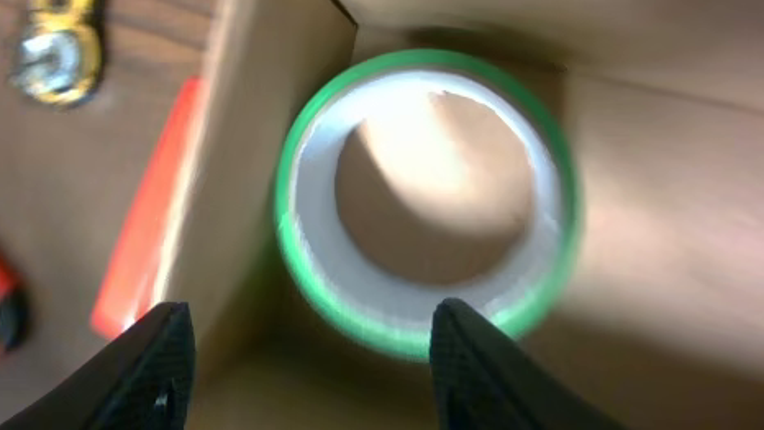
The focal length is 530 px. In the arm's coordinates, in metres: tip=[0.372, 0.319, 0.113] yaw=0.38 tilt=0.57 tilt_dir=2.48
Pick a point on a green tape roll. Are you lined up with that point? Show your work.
Green tape roll: at (371, 304)
Spot straight below the gripper: (403, 253)
Error right in the image ≈ -0.004 m
Error up in the image ≈ -0.010 m
Image right, in the arm's axes = (cos(yaw), sin(yaw)) = (cos(0.38), sin(0.38)) = (0.929, 0.371)
Image up, in the arm's axes = (-sin(yaw), cos(yaw)) = (-0.371, 0.929)
Move = error right · image right + error up · image up = -0.004 · (0.929, 0.371) + (-0.010) · (-0.371, 0.929) = (0.000, -0.011) m
Goal = tip + move = (0.372, 0.319) + (0.000, -0.011) = (0.372, 0.308) m
Distance to move = √(0.000² + (-0.011)²) = 0.011 m
Lined up (within 0.02 m)? 0.011 < 0.02, so yes
